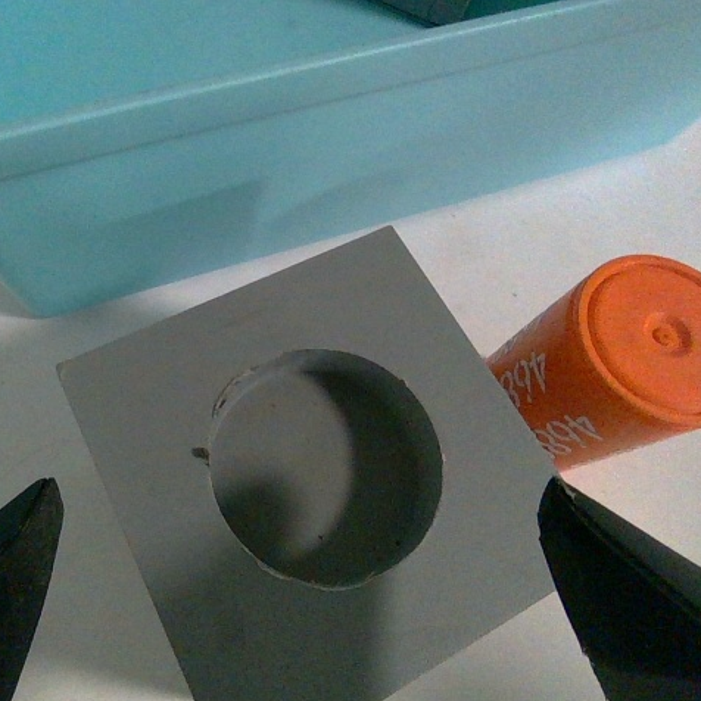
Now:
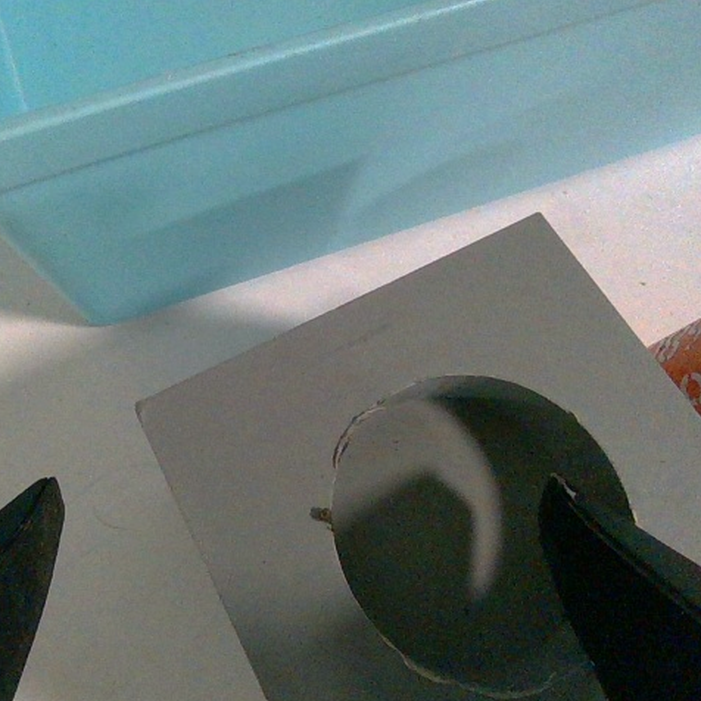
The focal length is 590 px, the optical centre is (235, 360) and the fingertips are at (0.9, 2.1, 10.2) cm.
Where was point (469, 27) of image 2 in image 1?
[341, 77]
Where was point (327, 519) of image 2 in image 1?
[204, 456]
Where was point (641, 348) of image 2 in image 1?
[460, 333]
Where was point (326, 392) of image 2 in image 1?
[210, 358]
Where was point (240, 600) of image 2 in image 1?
[132, 517]
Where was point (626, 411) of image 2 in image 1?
[446, 382]
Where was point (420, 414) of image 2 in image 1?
[292, 383]
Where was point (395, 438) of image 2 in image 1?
[271, 400]
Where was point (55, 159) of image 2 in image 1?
[3, 167]
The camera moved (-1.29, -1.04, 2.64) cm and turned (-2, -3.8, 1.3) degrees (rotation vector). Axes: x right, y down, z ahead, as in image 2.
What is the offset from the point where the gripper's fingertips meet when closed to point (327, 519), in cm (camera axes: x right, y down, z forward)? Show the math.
Match in image 1: (204, 456)
Lens distortion: small
Without the rotation = (204, 456) rotated by (2, 3.8, -1.3) degrees = (245, 435)
Parallax in y = 435 - 519 = -84 px
Pixels from centre = 435 - 360 = 75 px
Depth = (focal length × move down - pixels from centre × move ahead) / parallax = (590 × (-1.04) - 75 × 2.64) / (-84) = (-613.6 - 198) / (-84) = -811.6 / (-84) = 9.7 cm
Right of the camera = (x - centre x) × depth / focal length = (327 - 235) × 9.7 / 590 = 1.5 cm
Down from the camera = (y - centre y) × depth / focal length = (519 - 360) × 9.7 / 590 = 2.6 cm
Offset = (right, down, depth) - fingertips = (1.5, 2.6, 9.7) - (0.9, 2.1, 10.2) = (0.6, 0.5, -0.5) cm
Between the fingers? yes
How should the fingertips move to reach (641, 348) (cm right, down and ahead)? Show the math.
Match in image 1: (460, 333)
Lens distortion: small
Without the rotation = (460, 333) rotated by (2, 3.8, -1.3) degrees = (506, 306)
Parallax in x = 506 - 641 = -135 px
Pixels from centre = 506 - 235 = 271 px
Depth = (focal length × move right - pixels from centre × move ahead) / parallax = (590 × (-1.29) - 271 × 2.64) / (-135) = (-761.1 - 715.44) / (-135) = -1476.54 / (-135) = 10.9 cm
Right of the camera = (x - centre x) × depth / focal length = (641 - 235) × 10.9 / 590 = 7.5 cm
Down from the camera = (y - centre y) × depth / focal length = (348 - 360) × 10.9 / 590 = -0.2 cm
Offset = (right, down, depth) - fingertips = (7.5, -0.2, 10.9) - (0.9, 2.1, 10.2) = (6.6, -2.3, 0.7) cm
Between the fingers? no
